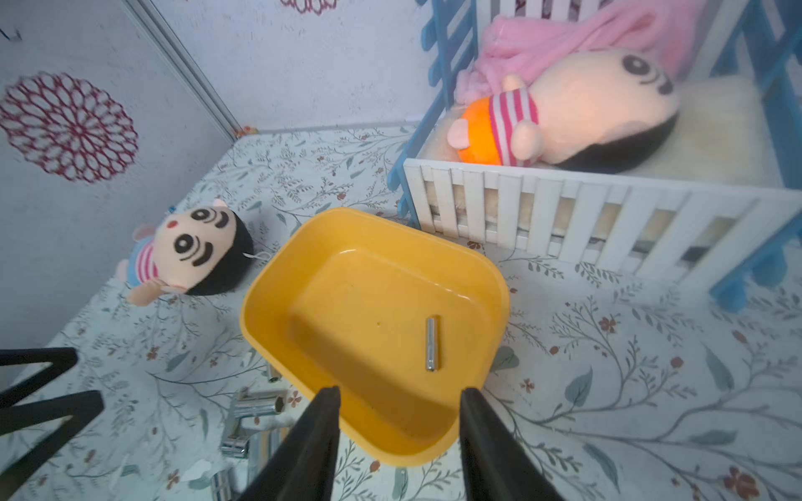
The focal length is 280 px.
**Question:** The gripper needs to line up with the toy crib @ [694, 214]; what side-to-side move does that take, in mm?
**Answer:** right by 208 millimeters

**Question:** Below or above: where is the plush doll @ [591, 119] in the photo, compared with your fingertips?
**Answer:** above

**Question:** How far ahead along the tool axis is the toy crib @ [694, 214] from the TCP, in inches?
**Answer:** 4.9 inches

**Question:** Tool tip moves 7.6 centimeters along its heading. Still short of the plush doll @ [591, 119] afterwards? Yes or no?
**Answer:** yes

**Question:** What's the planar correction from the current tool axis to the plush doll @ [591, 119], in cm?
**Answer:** right by 15.2 centimeters; up by 7.2 centimeters

